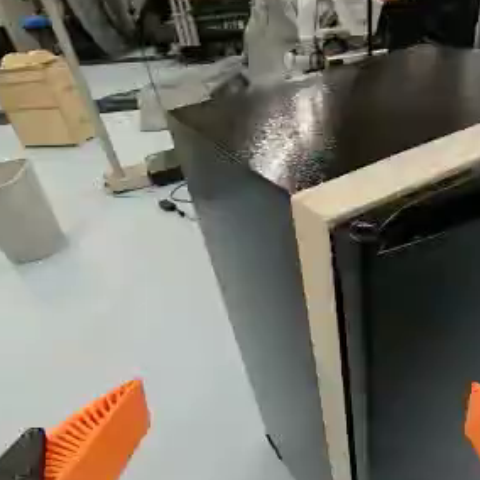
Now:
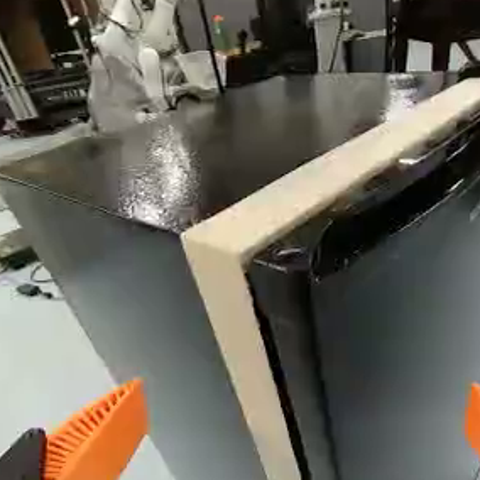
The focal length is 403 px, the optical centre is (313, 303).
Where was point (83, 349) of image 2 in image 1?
[201, 265]
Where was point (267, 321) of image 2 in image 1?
[340, 274]
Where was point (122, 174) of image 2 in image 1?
[256, 128]
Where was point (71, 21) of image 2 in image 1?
out of view
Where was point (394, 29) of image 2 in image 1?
out of view
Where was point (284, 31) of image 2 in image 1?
out of view
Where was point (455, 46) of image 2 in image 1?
out of view
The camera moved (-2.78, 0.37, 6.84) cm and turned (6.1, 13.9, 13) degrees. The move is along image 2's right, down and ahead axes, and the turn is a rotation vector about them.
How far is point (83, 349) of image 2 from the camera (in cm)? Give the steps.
In image 1: (201, 265)
Lens distortion: small
Corrected for the turn = (201, 265) rotated by (-6.1, -13.9, -13) degrees = (85, 347)
Parallax in x = 85 - 83 = 2 px, too small to triangulate
Depth by eye ~ 145.2 cm
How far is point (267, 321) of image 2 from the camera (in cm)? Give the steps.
In image 1: (340, 274)
Lens distortion: small
Corrected for the turn = (340, 274) rotated by (-6.1, -13.9, -13) degrees = (240, 323)
Parallax in x = 240 - 267 = -27 px
Pixels from centre = 240 - 313 = -73 px
Depth = (focal length * move right - pixels from centre * move ahead) / parallax = (403 * (-2.78) - (-73) * 6.84) / (-27) = (-1120.34 - (-499.32)) / (-27) = -621.02 / (-27) = 23.0 cm
